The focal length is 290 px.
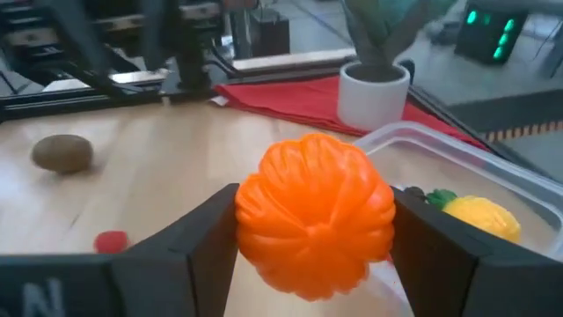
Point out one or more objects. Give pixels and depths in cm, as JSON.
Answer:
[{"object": "orange pumpkin", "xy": [314, 211], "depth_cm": 7.7}]

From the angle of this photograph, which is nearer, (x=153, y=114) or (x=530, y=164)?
(x=153, y=114)

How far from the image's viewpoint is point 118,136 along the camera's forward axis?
0.451 meters

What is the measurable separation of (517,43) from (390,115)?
133.52 inches

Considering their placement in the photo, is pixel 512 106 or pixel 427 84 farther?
pixel 427 84

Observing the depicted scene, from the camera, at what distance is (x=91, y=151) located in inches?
15.29

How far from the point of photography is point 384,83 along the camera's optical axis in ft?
1.249

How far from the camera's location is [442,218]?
7.7 cm

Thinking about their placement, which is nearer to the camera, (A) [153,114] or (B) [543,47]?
(A) [153,114]

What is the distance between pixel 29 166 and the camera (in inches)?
15.75

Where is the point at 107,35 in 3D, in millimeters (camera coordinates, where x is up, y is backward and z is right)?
(107, -252, -154)

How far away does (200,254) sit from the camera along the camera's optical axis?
65mm

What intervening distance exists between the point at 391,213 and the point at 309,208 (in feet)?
0.093

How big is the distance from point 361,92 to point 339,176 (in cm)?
33.9

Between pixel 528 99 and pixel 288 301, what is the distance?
2.709m

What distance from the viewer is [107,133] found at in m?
0.463

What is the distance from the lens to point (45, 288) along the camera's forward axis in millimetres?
36

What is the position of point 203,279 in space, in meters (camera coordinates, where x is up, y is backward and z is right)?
(-0.029, -0.068, -0.018)
